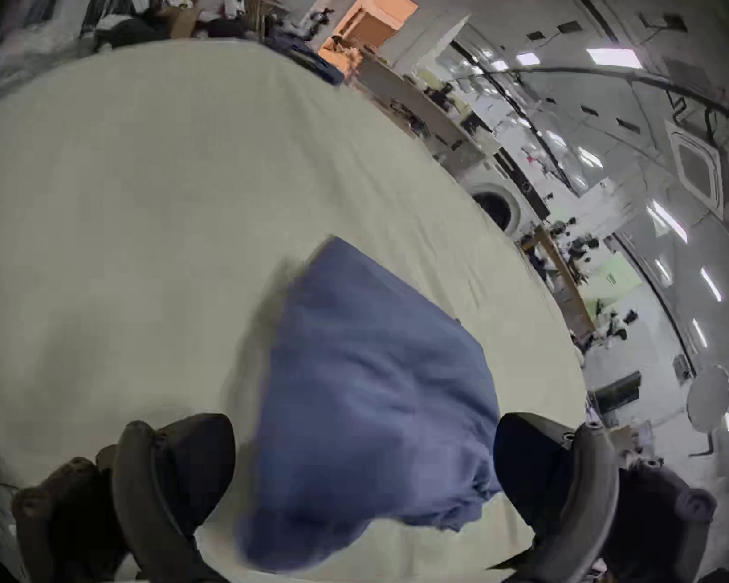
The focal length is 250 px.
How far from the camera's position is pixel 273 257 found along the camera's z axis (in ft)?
0.584

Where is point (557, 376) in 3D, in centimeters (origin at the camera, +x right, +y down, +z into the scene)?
(55.3, 24.1, 56.5)

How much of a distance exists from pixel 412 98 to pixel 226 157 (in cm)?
134.8

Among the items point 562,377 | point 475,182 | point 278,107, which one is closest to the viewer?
point 278,107

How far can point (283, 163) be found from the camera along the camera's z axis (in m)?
0.238

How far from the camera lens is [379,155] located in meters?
0.438

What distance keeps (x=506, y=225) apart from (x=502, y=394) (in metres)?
1.472

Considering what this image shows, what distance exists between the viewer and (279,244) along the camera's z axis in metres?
0.186

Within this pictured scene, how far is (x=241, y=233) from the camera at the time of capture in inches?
6.64

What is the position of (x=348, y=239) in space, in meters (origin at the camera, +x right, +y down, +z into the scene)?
(-0.015, -0.051, 0.245)

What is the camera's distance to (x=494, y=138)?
1.178m

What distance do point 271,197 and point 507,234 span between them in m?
1.663

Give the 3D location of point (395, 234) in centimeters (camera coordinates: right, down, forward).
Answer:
(3.9, -7.2, 31.2)

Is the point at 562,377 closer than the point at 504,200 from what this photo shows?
Yes

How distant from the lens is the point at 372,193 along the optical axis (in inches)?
13.02

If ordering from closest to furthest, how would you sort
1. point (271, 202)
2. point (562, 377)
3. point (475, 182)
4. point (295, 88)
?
point (271, 202) < point (295, 88) < point (562, 377) < point (475, 182)

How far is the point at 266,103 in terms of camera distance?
0.285 meters

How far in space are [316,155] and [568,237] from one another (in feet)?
19.105

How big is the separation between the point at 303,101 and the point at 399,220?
0.959 ft

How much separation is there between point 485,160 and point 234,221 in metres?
1.431

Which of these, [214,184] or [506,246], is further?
[506,246]

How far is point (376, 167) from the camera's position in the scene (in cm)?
39.3

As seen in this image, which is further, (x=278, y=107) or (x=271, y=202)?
(x=278, y=107)
